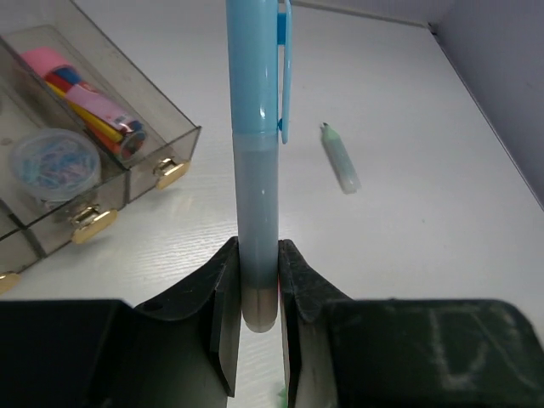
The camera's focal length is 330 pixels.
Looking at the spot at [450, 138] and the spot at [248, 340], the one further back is the spot at [450, 138].
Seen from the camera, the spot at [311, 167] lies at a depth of 41.9 cm.
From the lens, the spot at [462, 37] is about 72.9 cm away.
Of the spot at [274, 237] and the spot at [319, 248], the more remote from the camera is the spot at [319, 248].
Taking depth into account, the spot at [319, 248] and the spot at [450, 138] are 36.2 cm apart.
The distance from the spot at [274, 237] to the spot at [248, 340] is 3.5 cm.
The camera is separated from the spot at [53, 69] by 29.6 cm.
